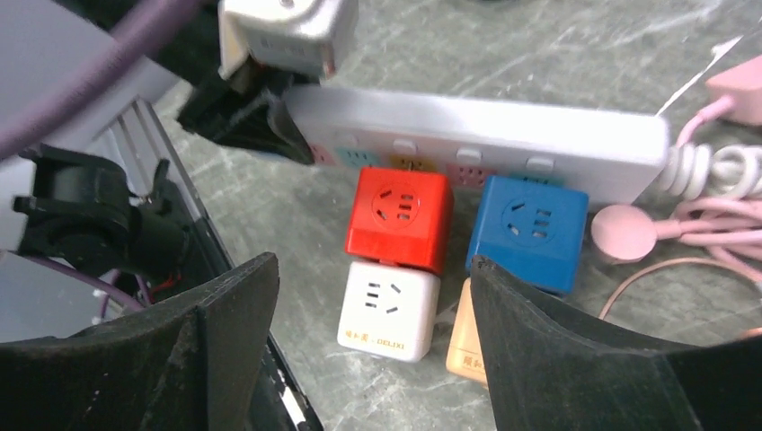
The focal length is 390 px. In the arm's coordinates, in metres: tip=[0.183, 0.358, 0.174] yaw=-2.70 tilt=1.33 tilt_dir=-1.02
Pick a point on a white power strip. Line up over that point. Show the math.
White power strip: at (591, 150)
Spot straight below the gripper: (467, 327)
Gap right in the picture: about 0.094 m
Gap up in the picture: about 0.073 m
Picture right, in the arm's axes = (cos(yaw), sin(yaw)) = (cos(-2.70), sin(-2.70)) = (-0.904, -0.427)
Picture up, in the arm's axes = (-sin(yaw), cos(yaw)) = (0.427, -0.904)
Move = gap right * picture right + gap up * picture up = 0.094 * (-0.904, -0.427) + 0.073 * (0.427, -0.904) = (-0.054, -0.106) m
Target = tip + move = (0.183, 0.358) + (-0.054, -0.106) = (0.129, 0.252) m
Distance to move = sqrt((-0.054)^2 + (-0.106)^2) = 0.119 m
Already lined up (within 0.02 m)? 0.119 >= 0.02, so no
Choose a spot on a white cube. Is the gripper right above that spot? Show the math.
White cube: at (393, 294)
Spot straight below the gripper: (467, 327)
Gap right in the picture: about -0.032 m
Gap up in the picture: about 0.013 m
Picture right, in the arm's axes = (cos(yaw), sin(yaw)) = (cos(-2.70), sin(-2.70)) = (-0.904, -0.427)
Picture up, in the arm's axes = (-sin(yaw), cos(yaw)) = (0.427, -0.904)
Move = gap right * picture right + gap up * picture up = -0.032 * (-0.904, -0.427) + 0.013 * (0.427, -0.904) = (0.034, 0.002) m
Target = tip + move = (0.183, 0.358) + (0.034, 0.002) = (0.217, 0.360) m
Distance to move = sqrt(0.034^2 + 0.002^2) = 0.034 m
Lined up (within 0.02 m)? 0.034 >= 0.02, so no
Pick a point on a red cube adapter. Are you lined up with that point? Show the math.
Red cube adapter: at (398, 233)
Spot straight below the gripper: (467, 327)
Gap right in the picture: about -0.021 m
Gap up in the picture: about 0.047 m
Picture right, in the arm's axes = (cos(yaw), sin(yaw)) = (cos(-2.70), sin(-2.70)) = (-0.904, -0.427)
Picture up, in the arm's axes = (-sin(yaw), cos(yaw)) = (0.427, -0.904)
Move = gap right * picture right + gap up * picture up = -0.021 * (-0.904, -0.427) + 0.047 * (0.427, -0.904) = (0.039, -0.034) m
Target = tip + move = (0.183, 0.358) + (0.039, -0.034) = (0.222, 0.324) m
Distance to move = sqrt(0.039^2 + (-0.034)^2) = 0.052 m
Lined up (within 0.02 m)? 0.052 >= 0.02, so no
